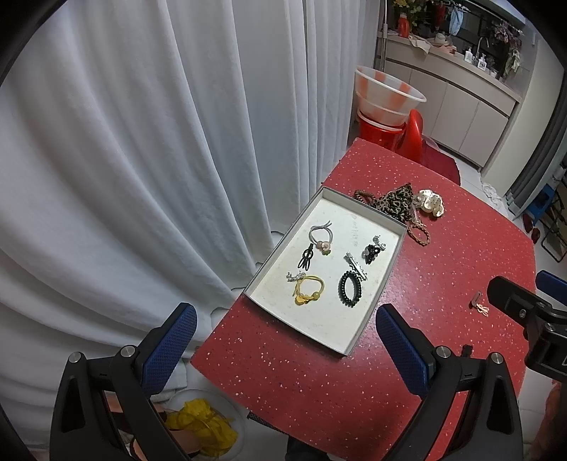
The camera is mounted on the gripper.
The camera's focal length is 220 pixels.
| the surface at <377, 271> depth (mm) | 402 |
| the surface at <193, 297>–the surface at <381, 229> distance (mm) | 626 |
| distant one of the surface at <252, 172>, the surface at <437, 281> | surface at <252, 172> |
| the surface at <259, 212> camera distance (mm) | 704 |
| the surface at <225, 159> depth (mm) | 505 |
